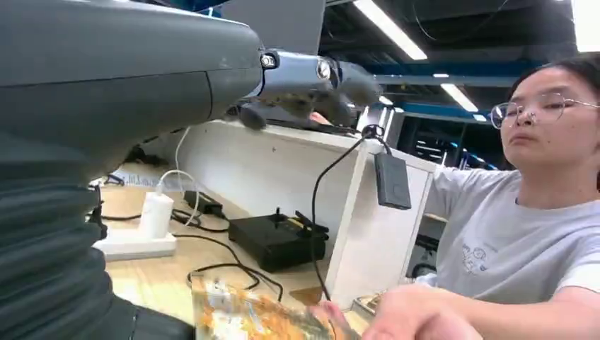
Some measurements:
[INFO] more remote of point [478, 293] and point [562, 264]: Point [478, 293]
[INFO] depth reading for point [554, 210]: 0.491 metres
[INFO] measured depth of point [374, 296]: 0.478 metres
